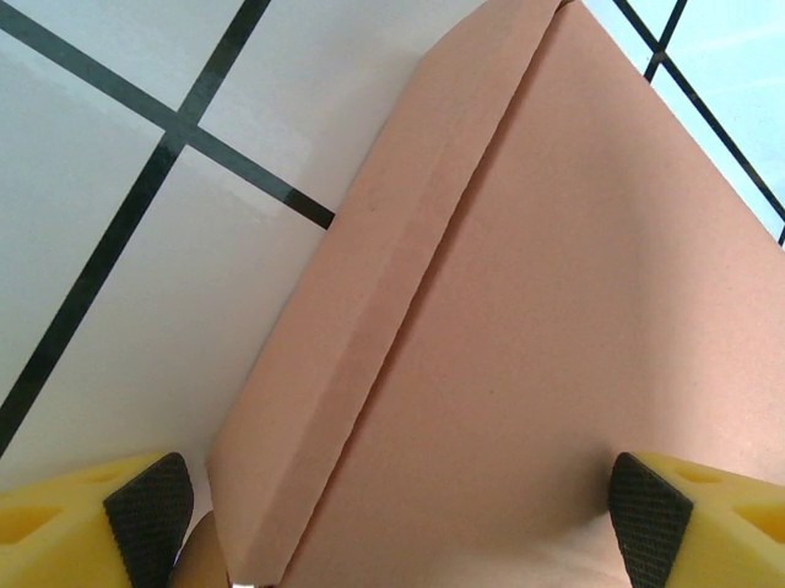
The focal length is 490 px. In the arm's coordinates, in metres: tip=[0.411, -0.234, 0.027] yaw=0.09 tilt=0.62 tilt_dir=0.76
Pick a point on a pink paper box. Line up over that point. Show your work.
Pink paper box: pixel (552, 306)
Spot straight below the gripper: (397, 473)
Error right in the image ≈ 0.021 m
Error up in the image ≈ 0.033 m
Image right, in the arm's axes = (cos(yaw), sin(yaw)) = (cos(0.09), sin(0.09)) = (0.996, 0.090)
Image up, in the arm's axes = (-sin(yaw), cos(yaw)) = (-0.090, 0.996)
Move = error right × image right + error up × image up = 0.021 × (0.996, 0.090) + 0.033 × (-0.090, 0.996) = (0.018, 0.035) m
Goal = tip + move = (0.411, -0.234) + (0.018, 0.035) = (0.429, -0.199) m
Distance to move = √(0.018² + 0.035²) = 0.039 m
Lined up before moving (within 0.02 m)? 0.039 ≥ 0.02, so no
